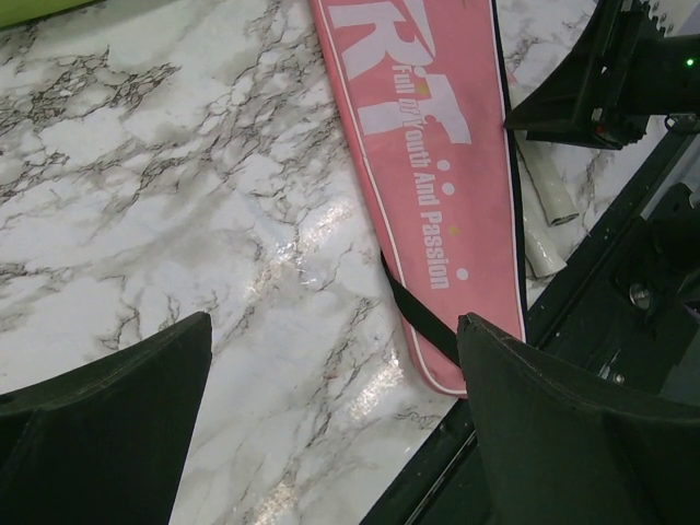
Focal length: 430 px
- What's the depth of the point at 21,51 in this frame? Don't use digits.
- Three hundred thirty-five millimetres.
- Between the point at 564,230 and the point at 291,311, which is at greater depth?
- The point at 564,230.
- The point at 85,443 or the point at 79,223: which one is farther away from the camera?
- The point at 79,223.
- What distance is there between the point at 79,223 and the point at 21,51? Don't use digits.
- One hundred fifty-two millimetres.
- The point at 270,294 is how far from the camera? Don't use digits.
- Three hundred forty-one millimetres.
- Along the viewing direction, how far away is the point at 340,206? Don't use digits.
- Three hundred eighty-three millimetres.
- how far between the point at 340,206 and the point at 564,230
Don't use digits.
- Two hundred fifty millimetres.
